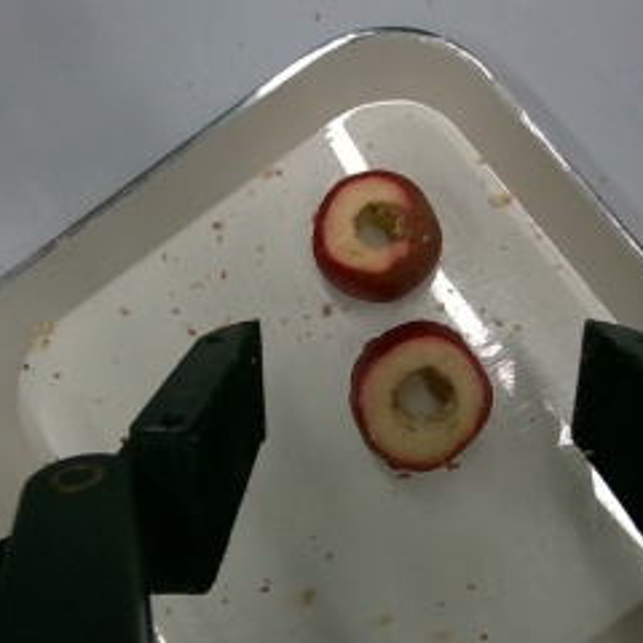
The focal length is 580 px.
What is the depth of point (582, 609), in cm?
12.7
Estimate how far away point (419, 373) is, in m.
0.122
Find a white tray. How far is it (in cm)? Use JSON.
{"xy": [480, 550], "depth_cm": 13.0}
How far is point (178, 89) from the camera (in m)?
0.159
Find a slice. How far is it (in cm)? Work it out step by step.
Pixel: (419, 381)
Edges: (388, 334), (451, 461)
Apparent span = sqrt((451 - 388)^2 + (461 - 334)^2) = 142 px
True span: about 2.8 cm
Depth = focal length * true span / apparent span = 580 * 2.8 / 142 = 11.4 cm
